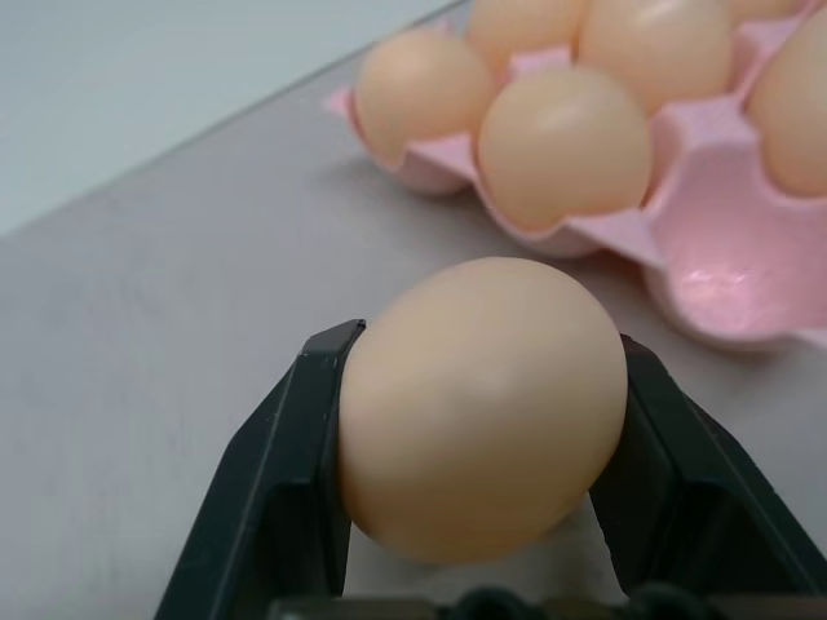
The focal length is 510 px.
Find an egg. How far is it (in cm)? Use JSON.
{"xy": [483, 397], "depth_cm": 6.3}
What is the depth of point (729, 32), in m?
0.127
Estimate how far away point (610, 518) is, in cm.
7.4
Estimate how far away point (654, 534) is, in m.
0.064
